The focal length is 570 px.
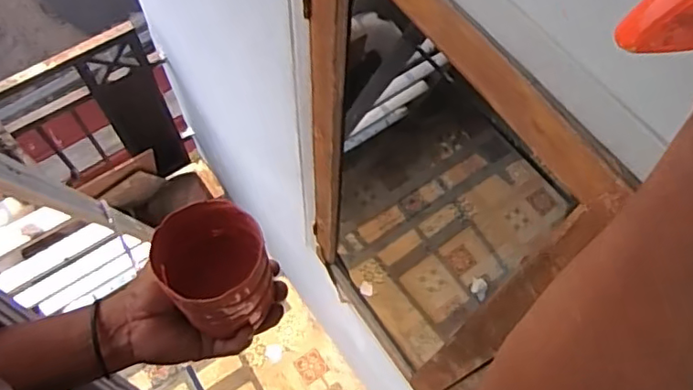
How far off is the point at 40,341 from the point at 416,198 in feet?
7.361

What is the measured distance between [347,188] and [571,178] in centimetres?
212.9

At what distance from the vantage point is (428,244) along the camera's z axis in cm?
255.1

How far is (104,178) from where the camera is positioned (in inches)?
80.83

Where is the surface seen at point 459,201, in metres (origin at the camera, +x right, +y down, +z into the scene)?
(0.521, 0.032, 2.634)

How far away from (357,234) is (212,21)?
1257 millimetres

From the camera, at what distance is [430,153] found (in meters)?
2.746

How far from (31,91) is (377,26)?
1309 millimetres

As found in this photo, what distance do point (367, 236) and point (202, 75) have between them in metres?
1.153

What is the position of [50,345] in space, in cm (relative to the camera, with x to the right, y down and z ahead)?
(-25.0, 12.7, 48.4)

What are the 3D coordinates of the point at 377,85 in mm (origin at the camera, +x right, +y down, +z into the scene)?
(95, -337, 1764)

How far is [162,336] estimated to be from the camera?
50.6 centimetres

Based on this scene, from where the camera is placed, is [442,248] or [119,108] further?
[442,248]

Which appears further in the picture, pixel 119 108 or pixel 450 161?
pixel 450 161

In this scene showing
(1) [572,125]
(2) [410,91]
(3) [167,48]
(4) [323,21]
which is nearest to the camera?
(1) [572,125]

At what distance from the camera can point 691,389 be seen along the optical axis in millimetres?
246

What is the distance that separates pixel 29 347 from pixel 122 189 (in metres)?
1.715

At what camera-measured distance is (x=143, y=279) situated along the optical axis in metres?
0.512

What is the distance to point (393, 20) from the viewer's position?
2374mm

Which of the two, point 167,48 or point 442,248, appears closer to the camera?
point 167,48

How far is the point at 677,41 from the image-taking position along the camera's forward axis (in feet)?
0.455

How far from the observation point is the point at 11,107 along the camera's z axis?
1.732 m

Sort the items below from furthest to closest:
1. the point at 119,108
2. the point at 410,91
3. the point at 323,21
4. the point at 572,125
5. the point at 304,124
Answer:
the point at 410,91
the point at 119,108
the point at 304,124
the point at 323,21
the point at 572,125
